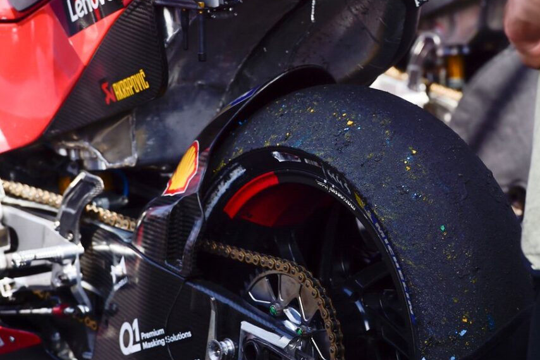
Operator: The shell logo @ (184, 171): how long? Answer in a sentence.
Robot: Lengthwise, the shell logo @ (184, 171) comes in at around 0.07 m.
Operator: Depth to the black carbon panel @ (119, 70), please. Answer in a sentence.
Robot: From the lens, the black carbon panel @ (119, 70) is about 1.72 m away.
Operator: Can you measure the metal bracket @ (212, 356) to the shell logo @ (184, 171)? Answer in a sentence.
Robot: Between the metal bracket @ (212, 356) and the shell logo @ (184, 171), the distance is 0.24 m.
